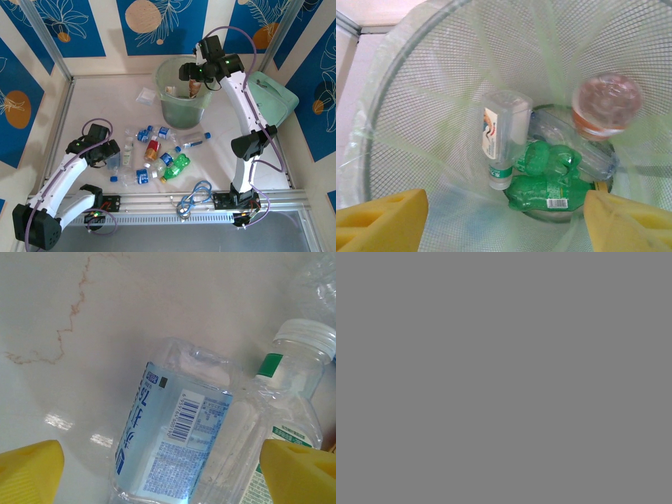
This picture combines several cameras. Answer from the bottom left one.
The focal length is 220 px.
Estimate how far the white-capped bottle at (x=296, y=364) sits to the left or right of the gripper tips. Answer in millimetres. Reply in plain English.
Measured sideways from the fingers, the position of the white-capped bottle at (x=296, y=364) is 100 mm to the right.

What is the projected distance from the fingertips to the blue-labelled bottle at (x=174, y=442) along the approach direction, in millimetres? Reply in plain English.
The gripper's remaining advance to be level with the blue-labelled bottle at (x=174, y=442) is 26 mm.

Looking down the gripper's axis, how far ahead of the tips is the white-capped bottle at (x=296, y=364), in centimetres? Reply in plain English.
Moving straight along its axis, the tool tip reaches the level of the white-capped bottle at (x=296, y=364) after 7.8 cm.

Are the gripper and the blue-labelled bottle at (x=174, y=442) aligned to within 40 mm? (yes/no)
yes

